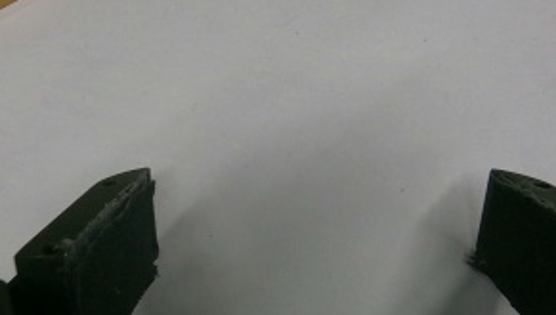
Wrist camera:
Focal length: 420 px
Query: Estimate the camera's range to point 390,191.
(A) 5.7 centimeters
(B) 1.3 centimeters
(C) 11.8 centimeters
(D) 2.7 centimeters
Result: (C) 11.8 centimeters
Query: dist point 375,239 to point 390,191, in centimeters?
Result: 1.5 centimeters.
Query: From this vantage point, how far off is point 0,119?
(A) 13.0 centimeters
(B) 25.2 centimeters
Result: (A) 13.0 centimeters
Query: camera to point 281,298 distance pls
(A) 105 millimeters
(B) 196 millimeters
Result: (A) 105 millimeters
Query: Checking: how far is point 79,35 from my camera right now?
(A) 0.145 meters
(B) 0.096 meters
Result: (A) 0.145 meters
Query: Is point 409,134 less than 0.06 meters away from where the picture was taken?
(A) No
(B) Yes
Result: (A) No
